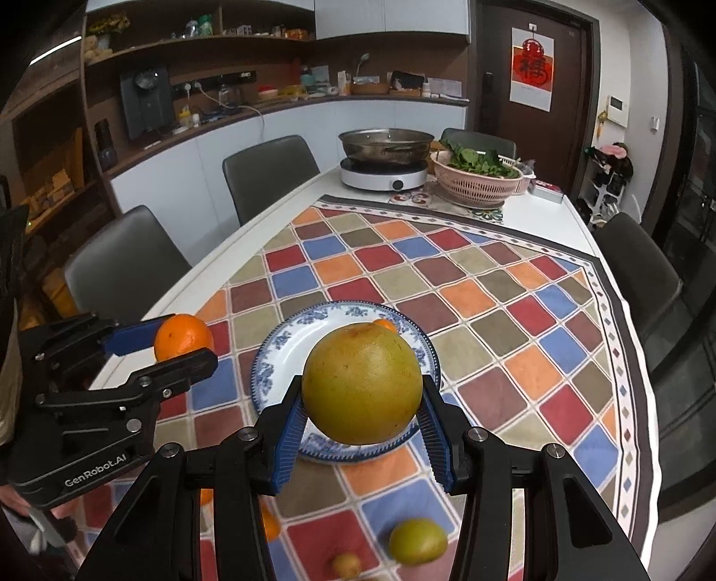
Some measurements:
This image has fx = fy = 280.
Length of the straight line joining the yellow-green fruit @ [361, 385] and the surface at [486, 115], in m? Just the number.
2.285
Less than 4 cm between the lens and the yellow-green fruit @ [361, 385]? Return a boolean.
False
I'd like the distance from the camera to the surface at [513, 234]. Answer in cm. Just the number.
53.7
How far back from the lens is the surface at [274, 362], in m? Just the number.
0.317
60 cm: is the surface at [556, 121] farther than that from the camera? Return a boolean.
True
